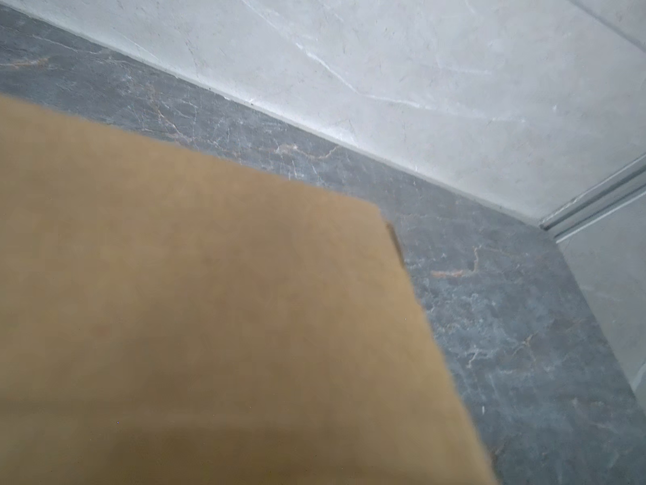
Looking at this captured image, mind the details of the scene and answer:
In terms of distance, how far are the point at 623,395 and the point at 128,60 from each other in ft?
2.35

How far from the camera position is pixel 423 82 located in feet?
1.20

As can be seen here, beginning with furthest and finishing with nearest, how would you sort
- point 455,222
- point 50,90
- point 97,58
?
point 455,222 > point 97,58 > point 50,90

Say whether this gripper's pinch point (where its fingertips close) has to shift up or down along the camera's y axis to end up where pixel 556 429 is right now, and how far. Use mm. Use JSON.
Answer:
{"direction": "down", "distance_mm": 125}

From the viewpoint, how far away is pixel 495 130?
411mm

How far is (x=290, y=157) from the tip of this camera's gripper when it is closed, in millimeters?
292

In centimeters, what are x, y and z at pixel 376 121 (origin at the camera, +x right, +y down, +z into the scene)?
(7.9, -16.9, 40.8)

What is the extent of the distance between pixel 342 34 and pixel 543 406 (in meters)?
0.45

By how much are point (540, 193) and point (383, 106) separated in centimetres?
33.0

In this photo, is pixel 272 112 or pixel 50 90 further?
pixel 272 112

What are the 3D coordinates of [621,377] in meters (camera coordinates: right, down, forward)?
(0.386, 0.163, 0.365)

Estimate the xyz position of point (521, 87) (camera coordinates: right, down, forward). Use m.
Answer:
(0.259, -0.190, 0.366)

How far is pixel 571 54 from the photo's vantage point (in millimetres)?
337

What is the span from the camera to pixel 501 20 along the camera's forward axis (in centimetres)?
31.5

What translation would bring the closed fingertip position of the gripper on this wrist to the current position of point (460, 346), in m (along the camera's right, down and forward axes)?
(0.149, 0.051, 0.196)

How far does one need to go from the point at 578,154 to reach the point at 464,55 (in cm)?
25.3

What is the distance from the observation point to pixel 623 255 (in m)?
0.45

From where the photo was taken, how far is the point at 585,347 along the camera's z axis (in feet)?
1.21

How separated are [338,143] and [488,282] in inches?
10.90

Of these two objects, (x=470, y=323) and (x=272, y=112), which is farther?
(x=272, y=112)

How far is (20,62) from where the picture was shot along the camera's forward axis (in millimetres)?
264

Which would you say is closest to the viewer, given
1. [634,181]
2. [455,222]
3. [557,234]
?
[455,222]

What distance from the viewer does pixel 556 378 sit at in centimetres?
32.0

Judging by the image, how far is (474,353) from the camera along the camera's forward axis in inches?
11.46

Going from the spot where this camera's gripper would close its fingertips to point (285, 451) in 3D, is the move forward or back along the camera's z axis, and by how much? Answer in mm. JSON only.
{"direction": "back", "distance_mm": 44}

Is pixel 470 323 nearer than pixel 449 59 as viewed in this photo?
Yes

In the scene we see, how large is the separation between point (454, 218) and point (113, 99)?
0.45 meters
